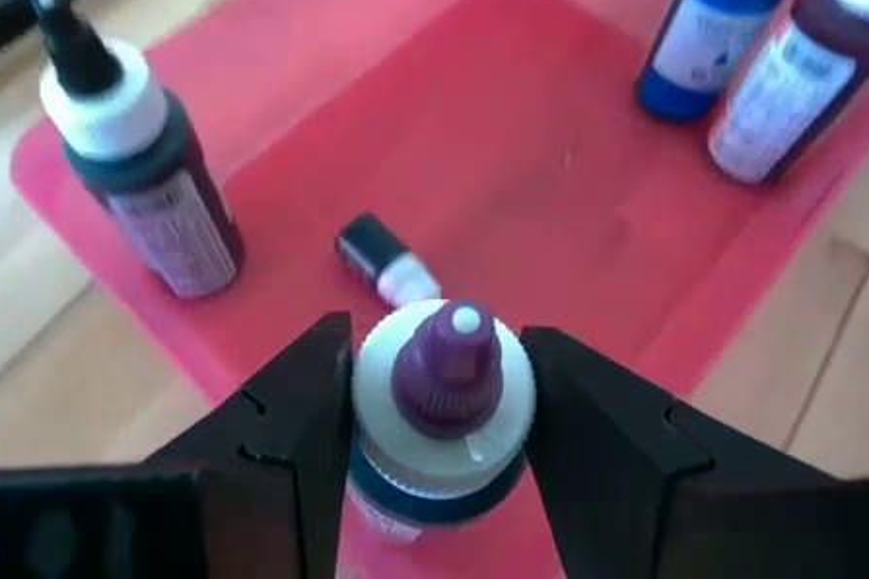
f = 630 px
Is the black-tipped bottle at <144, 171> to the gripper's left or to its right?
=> The answer is left.
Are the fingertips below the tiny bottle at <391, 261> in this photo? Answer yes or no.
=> Yes.
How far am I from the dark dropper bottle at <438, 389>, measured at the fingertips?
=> 1.1 inches in a straight line.
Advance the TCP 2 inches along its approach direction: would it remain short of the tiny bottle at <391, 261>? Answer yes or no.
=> yes
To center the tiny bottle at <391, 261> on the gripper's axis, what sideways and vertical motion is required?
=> Move 0.3 inches to the left and 1.2 inches down.
